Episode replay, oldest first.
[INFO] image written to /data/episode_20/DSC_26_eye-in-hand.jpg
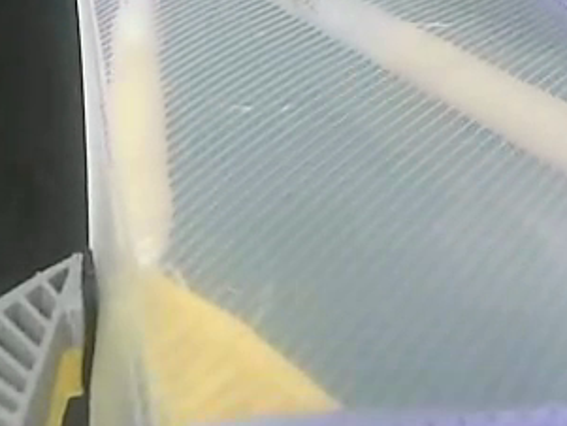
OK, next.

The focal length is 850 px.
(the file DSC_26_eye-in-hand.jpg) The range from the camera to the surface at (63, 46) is 24.6 cm.
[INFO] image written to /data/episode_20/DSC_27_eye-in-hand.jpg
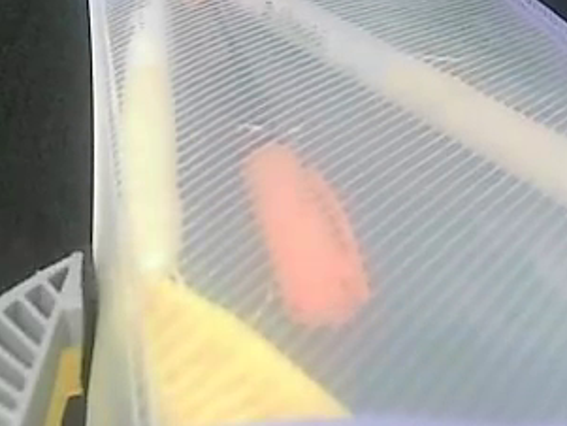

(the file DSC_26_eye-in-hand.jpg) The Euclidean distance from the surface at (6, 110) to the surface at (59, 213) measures 3.5 cm.
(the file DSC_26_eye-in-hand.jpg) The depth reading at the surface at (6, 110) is 24.7 cm.
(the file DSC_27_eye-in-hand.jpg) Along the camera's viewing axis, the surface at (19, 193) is 24.4 cm out.
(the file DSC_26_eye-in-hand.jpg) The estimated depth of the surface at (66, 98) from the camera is 25.0 cm.
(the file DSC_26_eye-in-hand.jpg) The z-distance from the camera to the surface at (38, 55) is 24.6 cm.
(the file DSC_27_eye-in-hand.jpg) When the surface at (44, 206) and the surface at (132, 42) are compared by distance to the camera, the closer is the surface at (132, 42).
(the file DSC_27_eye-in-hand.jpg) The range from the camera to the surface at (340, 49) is 22.8 cm.
